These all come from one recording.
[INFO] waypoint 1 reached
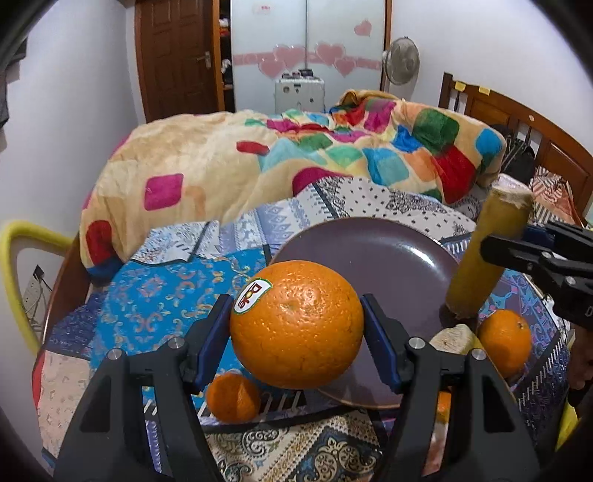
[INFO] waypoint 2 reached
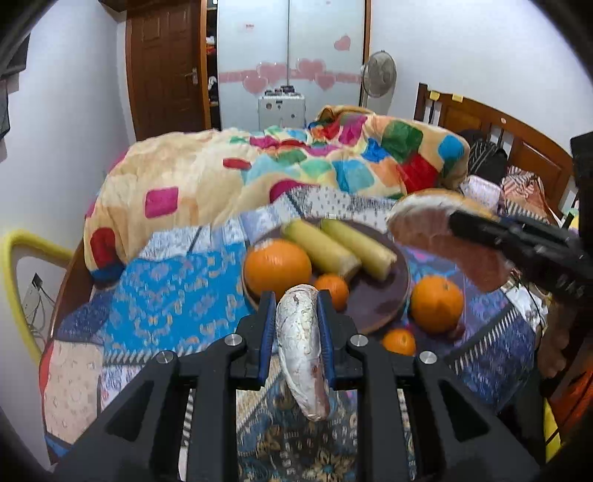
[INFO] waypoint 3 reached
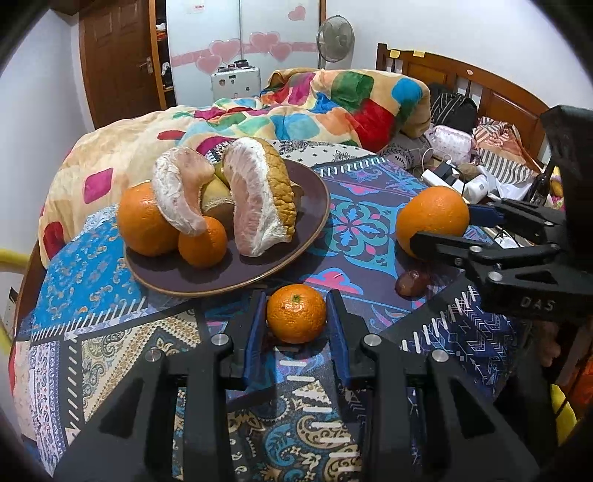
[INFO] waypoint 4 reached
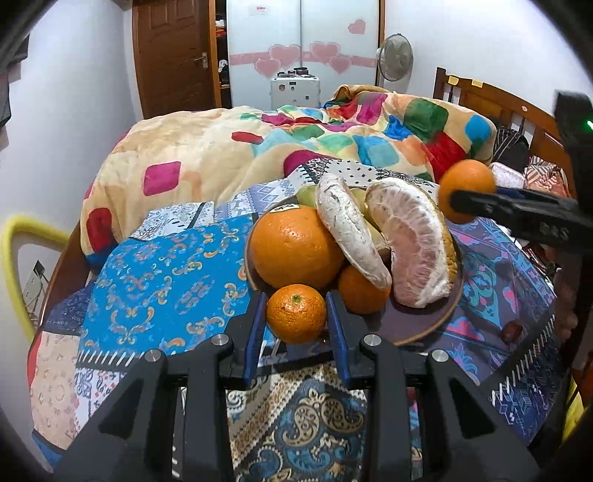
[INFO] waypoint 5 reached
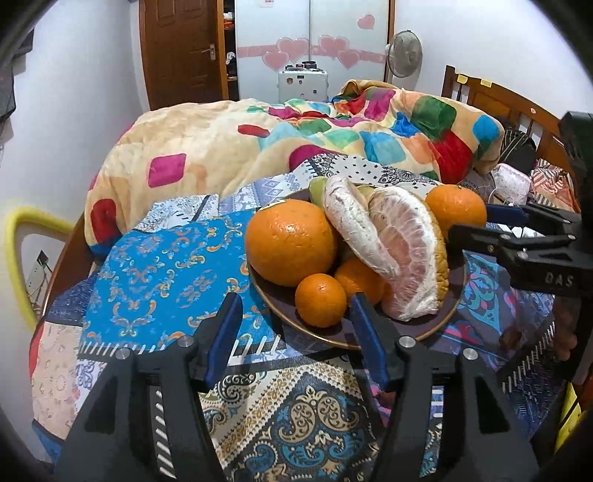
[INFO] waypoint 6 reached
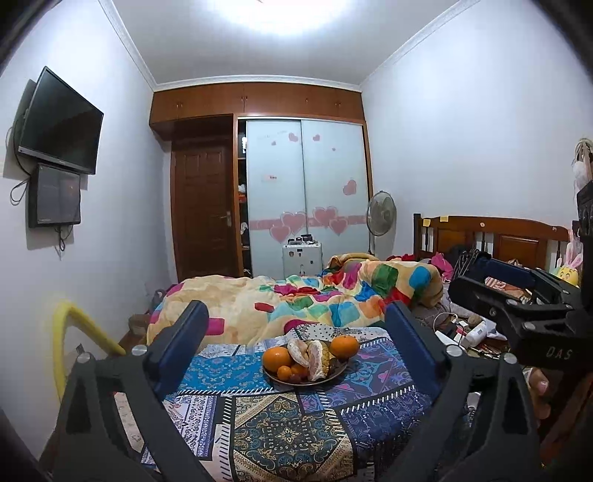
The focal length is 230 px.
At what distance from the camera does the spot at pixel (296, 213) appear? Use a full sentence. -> Relative to the camera, the spot at pixel (296, 213) sits at a depth of 240.1 cm.
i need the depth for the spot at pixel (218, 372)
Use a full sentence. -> In camera coordinates, the spot at pixel (218, 372) has a depth of 44.2 cm.
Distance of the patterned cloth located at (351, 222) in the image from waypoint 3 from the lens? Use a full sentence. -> The patterned cloth located at (351, 222) in the image from waypoint 3 lies at roughly 19.8 cm from the camera.
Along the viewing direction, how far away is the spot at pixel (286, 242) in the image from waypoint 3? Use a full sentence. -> The camera is separated from the spot at pixel (286, 242) in the image from waypoint 3 by 16.0 cm.
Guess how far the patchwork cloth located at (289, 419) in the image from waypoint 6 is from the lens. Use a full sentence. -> The z-distance from the camera to the patchwork cloth located at (289, 419) in the image from waypoint 6 is 29.8 cm.
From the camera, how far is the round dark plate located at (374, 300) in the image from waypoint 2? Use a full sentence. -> The round dark plate located at (374, 300) in the image from waypoint 2 lies at roughly 22.8 cm from the camera.
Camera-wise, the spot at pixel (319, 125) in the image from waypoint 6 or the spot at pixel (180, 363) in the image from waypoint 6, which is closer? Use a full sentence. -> The nearer to the camera, of the spot at pixel (319, 125) in the image from waypoint 6 and the spot at pixel (180, 363) in the image from waypoint 6, is the spot at pixel (180, 363) in the image from waypoint 6.
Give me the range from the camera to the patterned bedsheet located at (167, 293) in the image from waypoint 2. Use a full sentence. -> The patterned bedsheet located at (167, 293) in the image from waypoint 2 is at a depth of 24.2 cm.
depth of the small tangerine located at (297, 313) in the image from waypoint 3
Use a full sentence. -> Along the camera's viewing axis, the small tangerine located at (297, 313) in the image from waypoint 3 is 10.6 cm out.
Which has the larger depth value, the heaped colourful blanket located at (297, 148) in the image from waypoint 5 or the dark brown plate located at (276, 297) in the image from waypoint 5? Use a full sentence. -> Of the heaped colourful blanket located at (297, 148) in the image from waypoint 5 and the dark brown plate located at (276, 297) in the image from waypoint 5, the one farther from the camera is the heaped colourful blanket.
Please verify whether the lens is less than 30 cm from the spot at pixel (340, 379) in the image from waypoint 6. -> no
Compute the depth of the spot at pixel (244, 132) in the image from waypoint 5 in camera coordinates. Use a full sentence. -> The picture puts the spot at pixel (244, 132) in the image from waypoint 5 at a depth of 49.2 cm.
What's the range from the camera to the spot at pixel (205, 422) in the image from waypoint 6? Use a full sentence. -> Measured from the camera, the spot at pixel (205, 422) in the image from waypoint 6 is 27.5 cm away.
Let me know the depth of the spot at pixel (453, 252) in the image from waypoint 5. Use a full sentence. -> The spot at pixel (453, 252) in the image from waypoint 5 has a depth from the camera of 17.4 cm.
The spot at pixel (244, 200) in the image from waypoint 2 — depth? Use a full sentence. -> The distance from the camera to the spot at pixel (244, 200) in the image from waypoint 2 is 47.1 cm.
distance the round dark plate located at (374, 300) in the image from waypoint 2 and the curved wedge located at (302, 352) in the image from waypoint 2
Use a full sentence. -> The 3D distance between the round dark plate located at (374, 300) in the image from waypoint 2 and the curved wedge located at (302, 352) in the image from waypoint 2 comes to 15.7 cm.
